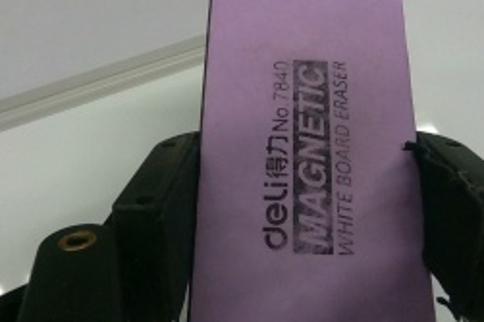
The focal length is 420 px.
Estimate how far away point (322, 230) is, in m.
0.082
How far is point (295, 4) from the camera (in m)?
0.100
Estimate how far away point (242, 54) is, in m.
0.095
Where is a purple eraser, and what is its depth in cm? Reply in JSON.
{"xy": [313, 297], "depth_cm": 7.8}
